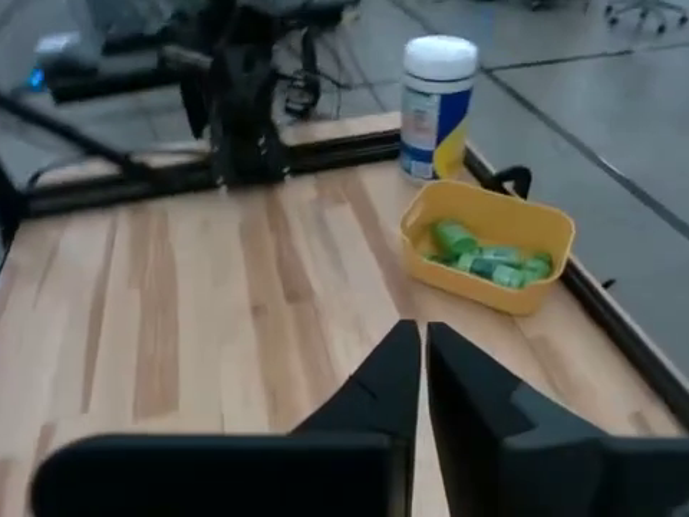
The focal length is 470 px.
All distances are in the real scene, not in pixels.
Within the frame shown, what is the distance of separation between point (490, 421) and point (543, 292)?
51.8cm

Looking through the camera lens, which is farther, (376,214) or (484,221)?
(376,214)

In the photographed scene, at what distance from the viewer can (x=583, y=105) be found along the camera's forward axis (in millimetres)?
2888

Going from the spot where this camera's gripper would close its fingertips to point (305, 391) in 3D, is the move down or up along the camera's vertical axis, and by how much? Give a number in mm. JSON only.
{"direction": "down", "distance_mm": 125}

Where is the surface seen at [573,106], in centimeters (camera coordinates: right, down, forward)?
(146.4, -96.7, 287.6)

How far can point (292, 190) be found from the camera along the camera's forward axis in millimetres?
794

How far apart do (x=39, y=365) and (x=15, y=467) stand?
4.76 inches

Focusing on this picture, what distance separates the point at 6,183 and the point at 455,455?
82.9 centimetres

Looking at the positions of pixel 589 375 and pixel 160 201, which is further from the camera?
pixel 160 201

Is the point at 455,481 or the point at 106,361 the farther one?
the point at 106,361

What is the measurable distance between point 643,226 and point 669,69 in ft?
6.746

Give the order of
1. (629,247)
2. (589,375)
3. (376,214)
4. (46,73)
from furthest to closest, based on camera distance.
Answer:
(629,247) → (46,73) → (376,214) → (589,375)

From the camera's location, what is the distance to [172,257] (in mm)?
680

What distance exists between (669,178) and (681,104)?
0.999 m

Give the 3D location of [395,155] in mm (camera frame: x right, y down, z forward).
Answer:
(95, -188, 854)

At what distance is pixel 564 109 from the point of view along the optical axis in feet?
9.395

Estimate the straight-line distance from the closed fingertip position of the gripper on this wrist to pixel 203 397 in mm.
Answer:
457

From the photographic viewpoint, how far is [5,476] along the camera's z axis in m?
0.462

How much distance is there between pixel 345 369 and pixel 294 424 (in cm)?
8.2

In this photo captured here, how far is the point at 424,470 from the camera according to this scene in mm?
439

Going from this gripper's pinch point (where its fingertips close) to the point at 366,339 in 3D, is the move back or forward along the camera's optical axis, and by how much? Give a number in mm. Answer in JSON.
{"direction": "forward", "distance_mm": 449}

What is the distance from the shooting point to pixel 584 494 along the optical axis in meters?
0.040

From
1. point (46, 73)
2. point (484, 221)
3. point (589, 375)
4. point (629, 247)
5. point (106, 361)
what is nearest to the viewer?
point (589, 375)

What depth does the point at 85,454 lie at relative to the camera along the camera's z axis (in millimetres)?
36

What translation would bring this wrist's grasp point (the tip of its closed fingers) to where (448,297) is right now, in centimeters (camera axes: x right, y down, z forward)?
(11.7, 3.2, 49.1)

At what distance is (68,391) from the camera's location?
0.526m

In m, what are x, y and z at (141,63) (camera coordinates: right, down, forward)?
(-0.443, -0.427, 1.057)
